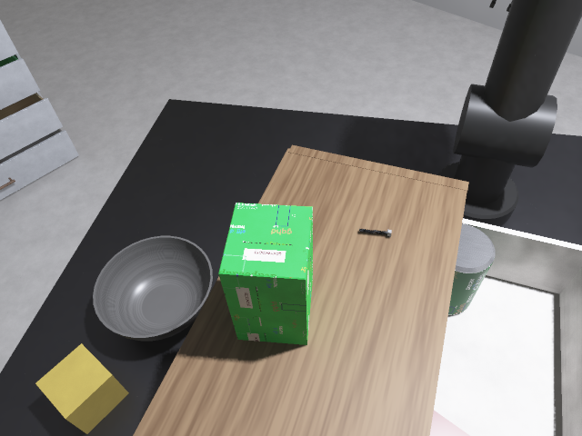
The direct distance between the bowl seen at <153, 288> and the box seen at <269, 272> works out to 0.368 m.
In the depth comparison of the bowl seen at <153, 288> and the box seen at <269, 272>, the closer one is the box.
Of the spot at pixel <95, 213> and the cube seen at <82, 389>, the lower depth value goes to the cube seen at <82, 389>.
The segment joining the spot at pixel <341, 366> and the cube seen at <82, 389> has a length of 0.303 m.
The camera sees the spot at pixel <518, 255> at a depth of 0.585 m.
The spot at pixel <552, 13> appears at a camera distance of 0.485 m.
Measured from the camera, the spot at pixel <417, 143> is 0.850 m away.
From the look of it, the spot at pixel <484, 152> is 0.616 m from the camera.
